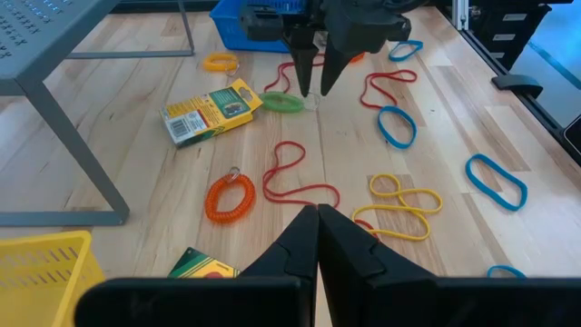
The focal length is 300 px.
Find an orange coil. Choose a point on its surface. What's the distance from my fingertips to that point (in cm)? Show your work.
Where the fingertips would meet: pixel (319, 217), depth ≈ 11.0 cm
Orange coil: pixel (222, 217), depth ≈ 27.0 cm
Forward = object depth - fingertip depth = 27.0 - 11.0 = 16.0 cm
Right of the fingertips ≈ -7.4 cm
Down from the fingertips ≈ 2.8 cm
Total distance = √(forward² + right² + down²) = √(16.0² + (-7.4)² + 2.8²) = 17.8 cm
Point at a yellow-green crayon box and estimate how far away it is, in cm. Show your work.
Position in the image: (204, 116)
Edges: (167, 129), (257, 95)
Apparent size = √((257 - 167)² + (129 - 95)²) = 96 px
True size ≈ 11.7 cm
Depth = focal length × true size / apparent size = 300 × 11.7 / 96 = 36.6 cm
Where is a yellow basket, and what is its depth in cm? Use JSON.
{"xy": [49, 266], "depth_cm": 21.8}
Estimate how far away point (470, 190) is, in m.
0.29
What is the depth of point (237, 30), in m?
0.46
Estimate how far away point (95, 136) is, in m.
0.35
